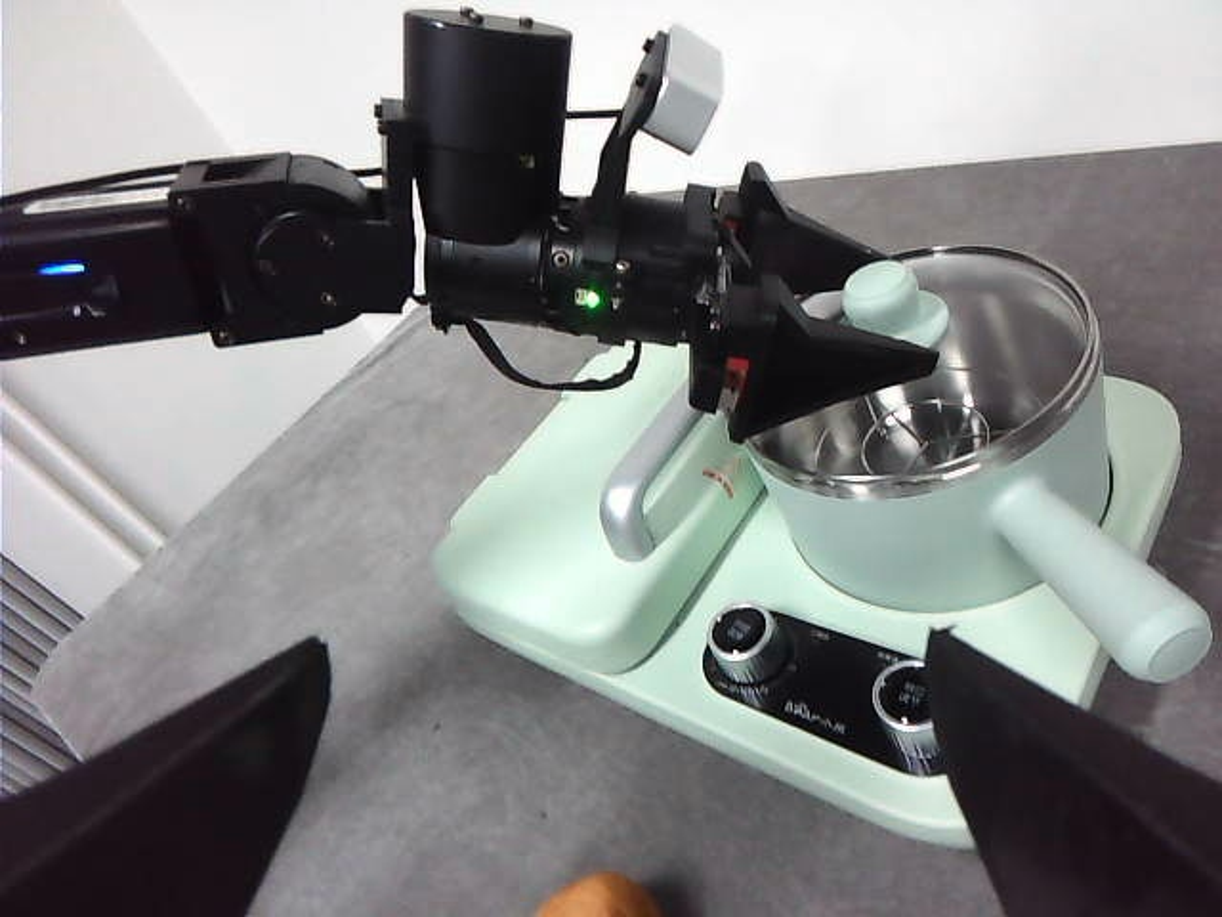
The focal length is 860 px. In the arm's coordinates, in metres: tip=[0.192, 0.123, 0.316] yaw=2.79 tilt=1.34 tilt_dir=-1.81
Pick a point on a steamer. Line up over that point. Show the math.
Steamer: pixel (936, 518)
Spot straight below the gripper: below the image
Offset right in the image ≈ 0.058 m
Offset up in the image ≈ 0.180 m
Image right, in the arm's axes = (cos(yaw), sin(yaw)) = (cos(2.79), sin(2.79)) = (-0.939, 0.344)
Image up, in the arm's axes = (-sin(yaw), cos(yaw)) = (-0.344, -0.939)
Move = offset right * image right + offset up * image up = 0.058 * (-0.939, 0.344) + 0.180 * (-0.344, -0.939) = (-0.116, -0.149) m
Goal = tip + move = (0.192, 0.123) + (-0.116, -0.149) = (0.076, -0.026) m
Length of the move = sqrt((-0.116)^2 + (-0.149)^2) = 0.189 m
Lined up to begin with (within 0.02 m)? 0.189 >= 0.02, so no
